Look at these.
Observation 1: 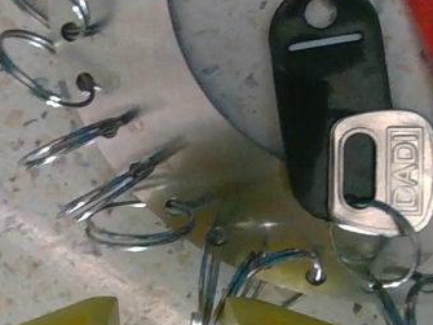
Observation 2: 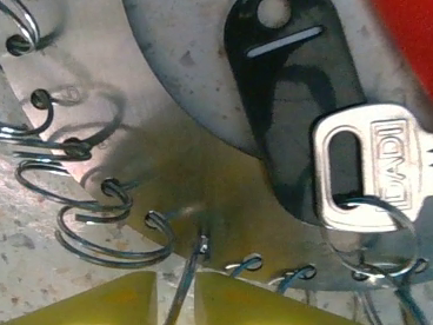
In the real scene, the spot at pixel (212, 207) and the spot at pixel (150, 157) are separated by 1.7 centimetres, point to point.
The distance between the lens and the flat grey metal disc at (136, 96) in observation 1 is 11.1 centimetres.
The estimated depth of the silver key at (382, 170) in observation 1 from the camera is 10.4 centimetres.
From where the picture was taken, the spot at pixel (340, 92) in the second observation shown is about 8.9 centimetres away.
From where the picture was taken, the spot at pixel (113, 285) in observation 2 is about 8.4 centimetres away.
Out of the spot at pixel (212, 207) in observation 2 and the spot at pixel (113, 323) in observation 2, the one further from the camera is the spot at pixel (212, 207) in observation 2.
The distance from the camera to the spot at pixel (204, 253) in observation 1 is 11.8 centimetres.
